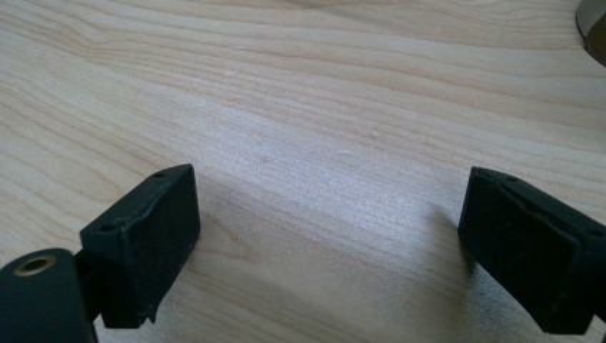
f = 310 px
Prompt: The spot at pixel (247,132) is how far from the camera? Use cm.
Response: 11.8 centimetres, roughly.

Prompt: The spot at pixel (95,107) is how far from the camera? Use cm.
Response: 12.3 centimetres, roughly.

Prompt: The spot at pixel (169,257) is how far from the camera? Use cm.
Response: 7.6 centimetres, roughly.

Prompt: The spot at pixel (290,52) is how far from the camera? Use cm.
Response: 13.6 centimetres, roughly.

